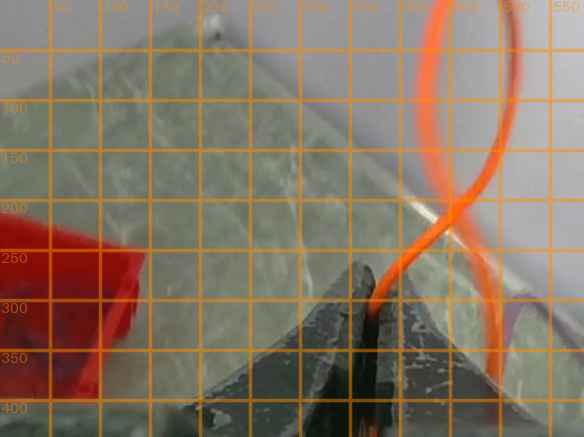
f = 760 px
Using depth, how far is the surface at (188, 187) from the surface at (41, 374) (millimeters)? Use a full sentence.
Measured point to point, the surface at (188, 187) and the surface at (41, 374) are 235 mm apart.
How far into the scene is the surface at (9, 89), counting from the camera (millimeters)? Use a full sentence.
Along the camera's viewing axis, the surface at (9, 89) is 804 mm out.
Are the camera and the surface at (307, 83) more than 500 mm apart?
yes
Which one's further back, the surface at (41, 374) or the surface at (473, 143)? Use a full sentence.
Out of the surface at (41, 374) and the surface at (473, 143), the one further from the camera is the surface at (473, 143).
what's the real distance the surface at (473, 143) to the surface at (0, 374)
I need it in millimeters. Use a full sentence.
The segment joining the surface at (473, 143) and the surface at (0, 374) has a length of 495 mm.
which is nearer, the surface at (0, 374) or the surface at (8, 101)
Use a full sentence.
Of the surface at (0, 374) and the surface at (8, 101), the camera is closer to the surface at (0, 374).
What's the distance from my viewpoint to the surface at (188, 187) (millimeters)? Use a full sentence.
The camera's distance to the surface at (188, 187) comes out to 787 mm.
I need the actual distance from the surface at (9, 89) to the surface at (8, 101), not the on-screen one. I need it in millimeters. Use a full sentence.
The segment joining the surface at (9, 89) and the surface at (8, 101) has a length of 13 mm.
